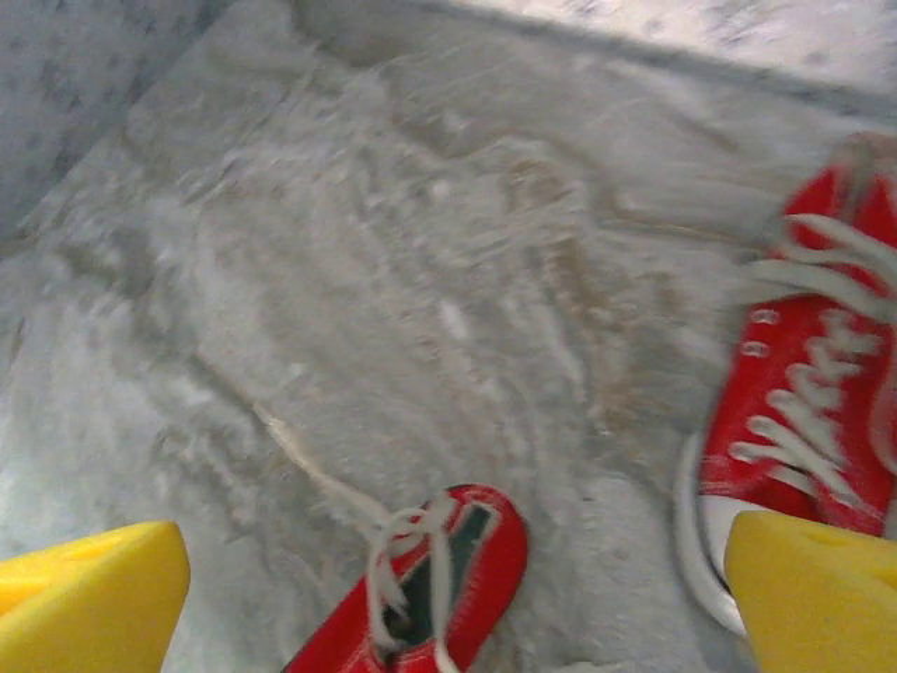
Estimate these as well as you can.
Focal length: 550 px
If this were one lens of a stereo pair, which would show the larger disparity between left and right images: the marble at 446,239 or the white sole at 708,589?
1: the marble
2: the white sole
2
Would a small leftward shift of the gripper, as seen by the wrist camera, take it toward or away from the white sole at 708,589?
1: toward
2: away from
2
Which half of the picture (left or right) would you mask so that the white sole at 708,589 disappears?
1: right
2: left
1
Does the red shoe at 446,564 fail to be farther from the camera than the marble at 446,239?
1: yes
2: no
1
